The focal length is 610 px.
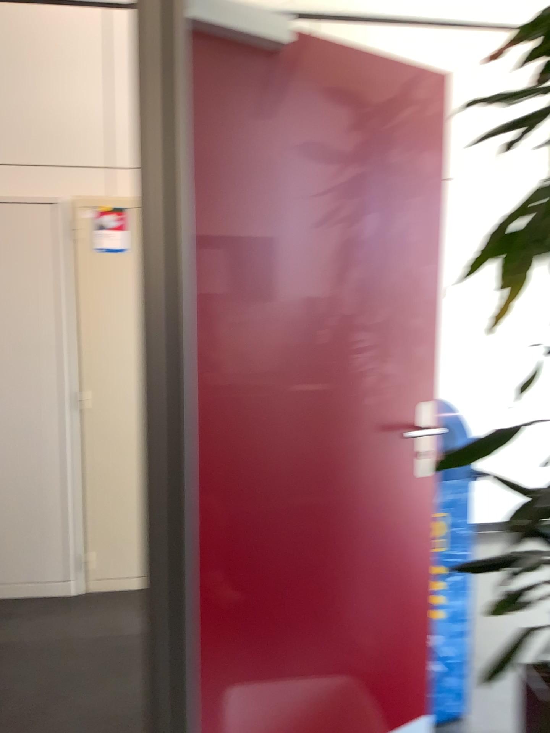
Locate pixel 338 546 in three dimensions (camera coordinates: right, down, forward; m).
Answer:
(0.17, 0.52, 1.72)

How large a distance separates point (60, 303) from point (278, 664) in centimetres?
190

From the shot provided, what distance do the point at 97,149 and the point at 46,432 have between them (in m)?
1.52

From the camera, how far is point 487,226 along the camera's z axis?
3.47m

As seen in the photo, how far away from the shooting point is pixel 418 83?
1726 mm

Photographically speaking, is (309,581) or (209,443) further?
(309,581)

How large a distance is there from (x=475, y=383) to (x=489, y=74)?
1.74 metres

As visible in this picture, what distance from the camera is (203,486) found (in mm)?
1487

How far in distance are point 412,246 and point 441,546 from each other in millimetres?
964

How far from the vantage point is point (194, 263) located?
4.65 ft

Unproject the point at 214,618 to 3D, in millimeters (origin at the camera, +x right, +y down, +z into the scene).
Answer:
(-154, 639, 1534)

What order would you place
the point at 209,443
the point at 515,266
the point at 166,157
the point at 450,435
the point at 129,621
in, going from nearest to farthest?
the point at 515,266, the point at 166,157, the point at 209,443, the point at 450,435, the point at 129,621

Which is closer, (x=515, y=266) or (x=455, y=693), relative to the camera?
(x=515, y=266)

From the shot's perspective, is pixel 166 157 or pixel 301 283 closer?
pixel 166 157

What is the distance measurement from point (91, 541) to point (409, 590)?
1710 mm

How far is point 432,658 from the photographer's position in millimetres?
2006

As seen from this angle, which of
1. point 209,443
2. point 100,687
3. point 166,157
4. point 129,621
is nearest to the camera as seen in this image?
point 166,157

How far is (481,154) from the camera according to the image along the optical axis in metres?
3.60

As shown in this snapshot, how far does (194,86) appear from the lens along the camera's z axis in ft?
4.48

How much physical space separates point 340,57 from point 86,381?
1908 mm

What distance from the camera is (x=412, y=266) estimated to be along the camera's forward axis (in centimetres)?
178

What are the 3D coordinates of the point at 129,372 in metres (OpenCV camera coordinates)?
(-0.71, 0.04, 2.95)

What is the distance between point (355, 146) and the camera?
1.63m
